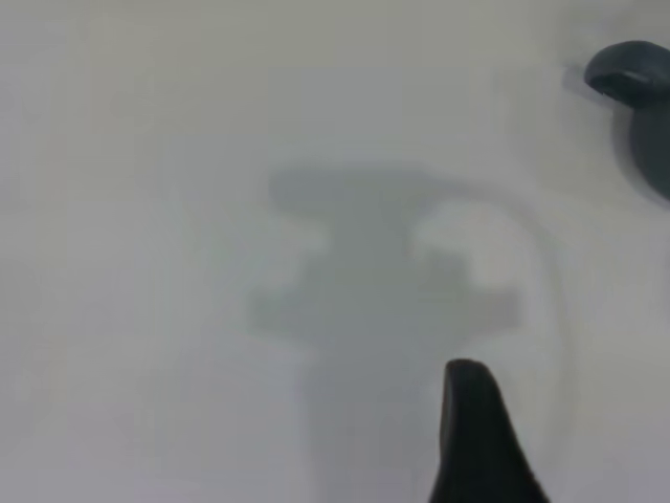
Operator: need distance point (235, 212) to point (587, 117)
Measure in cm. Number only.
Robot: 23.3
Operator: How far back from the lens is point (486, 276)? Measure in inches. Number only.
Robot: 16.2
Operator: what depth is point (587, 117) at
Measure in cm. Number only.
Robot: 40.4
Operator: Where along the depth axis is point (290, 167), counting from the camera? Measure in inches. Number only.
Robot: 16.6
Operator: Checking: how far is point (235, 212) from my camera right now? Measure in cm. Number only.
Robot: 42.5
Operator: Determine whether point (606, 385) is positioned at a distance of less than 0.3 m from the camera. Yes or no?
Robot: no
